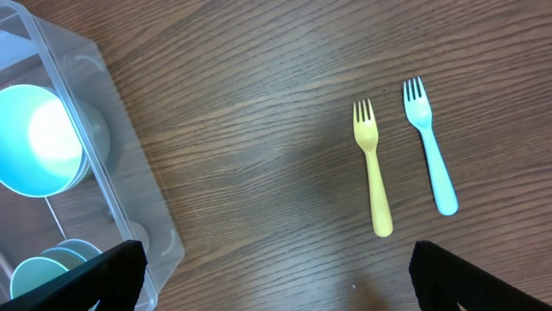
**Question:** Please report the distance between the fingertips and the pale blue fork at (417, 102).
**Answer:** 0.27 metres from the fingertips.

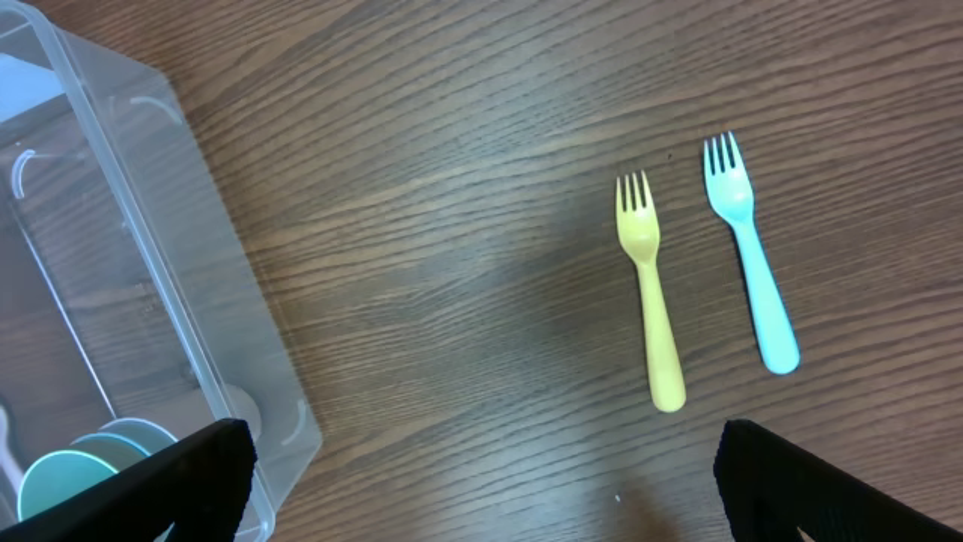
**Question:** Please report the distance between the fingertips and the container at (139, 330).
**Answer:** 0.38 metres from the fingertips.

